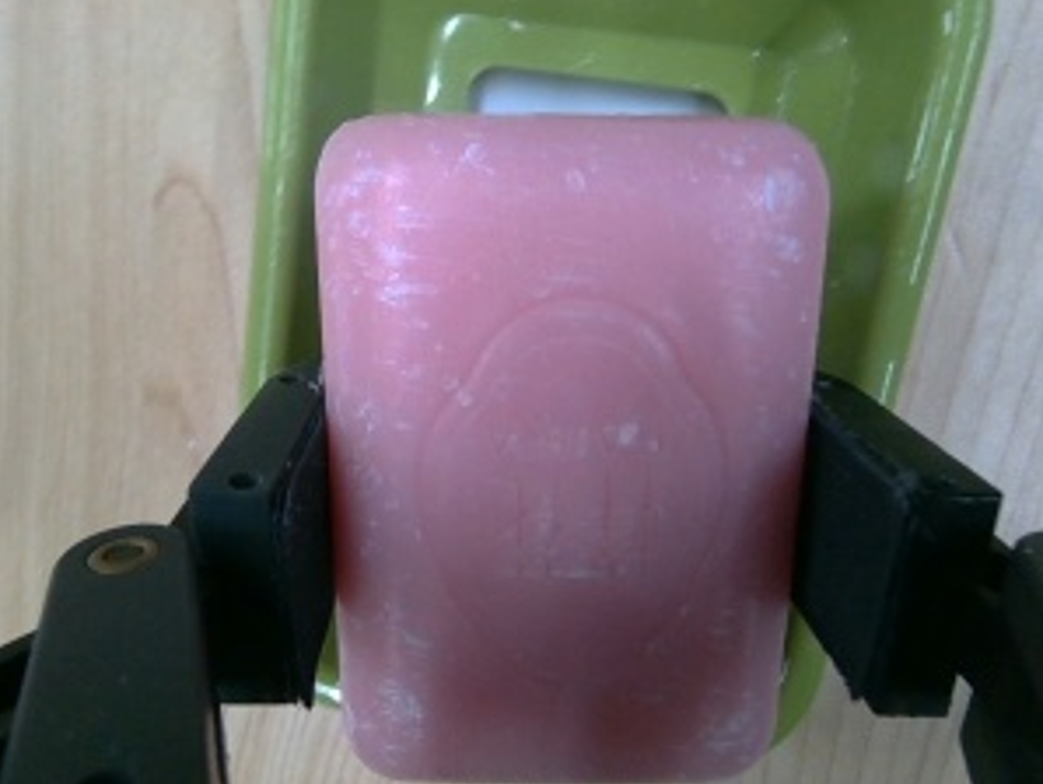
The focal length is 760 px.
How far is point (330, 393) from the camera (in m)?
0.082
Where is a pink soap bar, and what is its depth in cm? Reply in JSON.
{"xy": [572, 257], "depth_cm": 7.2}
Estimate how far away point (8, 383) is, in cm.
16.0
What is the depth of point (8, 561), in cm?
16.7
